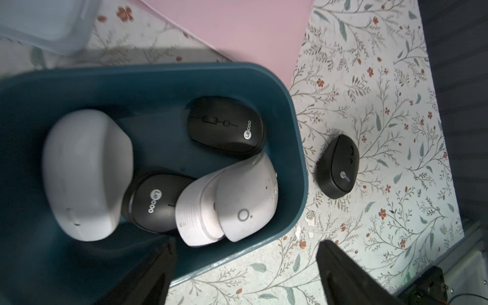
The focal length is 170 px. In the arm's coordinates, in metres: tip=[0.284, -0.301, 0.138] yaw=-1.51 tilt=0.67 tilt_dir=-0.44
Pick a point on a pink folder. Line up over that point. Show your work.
Pink folder: pixel (255, 31)
Going straight down, the gripper lands at: (222, 224)
Offset right in the picture ≈ 0.059 m
Offset up in the picture ≈ 0.225 m
Picture right, in the arm's axes = (cos(yaw), sin(yaw)) = (cos(-1.51), sin(-1.51)) = (0.061, -0.998)
Picture up, in the arm's axes = (-sin(yaw), cos(yaw)) = (0.998, 0.061)
Move = offset right · picture right + offset up · picture up = 0.059 · (0.061, -0.998) + 0.225 · (0.998, 0.061) = (0.228, -0.045) m
Target = tip + move = (0.284, -0.301) + (0.228, -0.045) = (0.512, -0.346) m
Distance to move = √(0.228² + (-0.045)²) = 0.232 m
Lined up already (within 0.02 m)? 0.232 ≥ 0.02, so no
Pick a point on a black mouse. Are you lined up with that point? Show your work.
Black mouse: pixel (338, 166)
Going straight down, the gripper lands at: (222, 224)
Offset right in the picture ≈ 0.176 m
Offset up in the picture ≈ 0.046 m
Picture right, in the arm's axes = (cos(yaw), sin(yaw)) = (cos(-1.51), sin(-1.51)) = (0.061, -0.998)
Picture up, in the arm's axes = (-sin(yaw), cos(yaw)) = (0.998, 0.061)
Move = offset right · picture right + offset up · picture up = 0.176 · (0.061, -0.998) + 0.046 · (0.998, 0.061) = (0.057, -0.173) m
Target = tip + move = (0.284, -0.301) + (0.057, -0.173) = (0.341, -0.474) m
Distance to move = √(0.057² + (-0.173)²) = 0.182 m
Lined up (within 0.02 m)? 0.182 ≥ 0.02, so no
